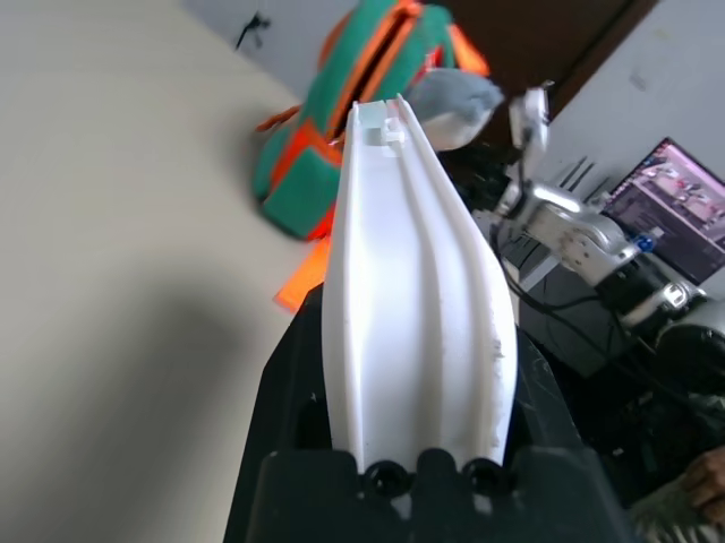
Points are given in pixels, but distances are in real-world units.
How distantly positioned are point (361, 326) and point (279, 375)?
2.0 centimetres

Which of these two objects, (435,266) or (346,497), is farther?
(435,266)

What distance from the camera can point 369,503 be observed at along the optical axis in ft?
0.198

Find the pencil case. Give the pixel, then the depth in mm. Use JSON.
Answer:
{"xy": [408, 283], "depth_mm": 86}

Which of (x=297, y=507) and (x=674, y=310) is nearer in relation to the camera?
(x=297, y=507)

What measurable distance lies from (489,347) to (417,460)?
0.023 meters

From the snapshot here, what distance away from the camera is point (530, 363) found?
0.087 meters

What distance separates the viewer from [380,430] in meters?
0.076

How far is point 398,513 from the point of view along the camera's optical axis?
5.9 cm

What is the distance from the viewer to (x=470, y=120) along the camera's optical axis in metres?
0.362

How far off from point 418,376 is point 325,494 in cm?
2.6

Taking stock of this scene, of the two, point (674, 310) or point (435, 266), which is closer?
point (435, 266)

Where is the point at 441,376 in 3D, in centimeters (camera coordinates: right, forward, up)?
(1.4, 7.7, -1.8)

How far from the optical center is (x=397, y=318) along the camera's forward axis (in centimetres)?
8.2

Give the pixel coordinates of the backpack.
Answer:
(339, 135)

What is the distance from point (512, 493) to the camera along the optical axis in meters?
0.061

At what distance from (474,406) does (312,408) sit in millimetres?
29

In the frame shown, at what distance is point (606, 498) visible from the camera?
6.1 centimetres

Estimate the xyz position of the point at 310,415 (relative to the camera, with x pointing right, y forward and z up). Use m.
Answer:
(-0.009, 0.081, -0.026)

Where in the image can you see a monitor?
(680, 204)
